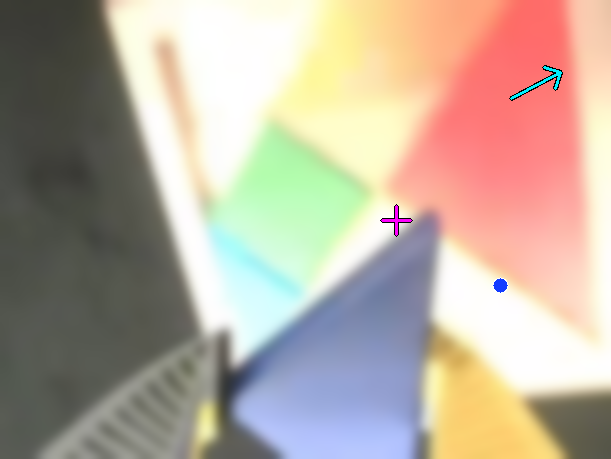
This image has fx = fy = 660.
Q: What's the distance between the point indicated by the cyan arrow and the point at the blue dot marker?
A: Straight line: 5.4 centimetres.
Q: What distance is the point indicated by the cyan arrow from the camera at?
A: Somewhere near 15.7 centimetres.
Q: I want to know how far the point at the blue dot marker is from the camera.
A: The depth is 17.6 centimetres.
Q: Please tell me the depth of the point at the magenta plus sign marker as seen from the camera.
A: It's 17.6 centimetres away.
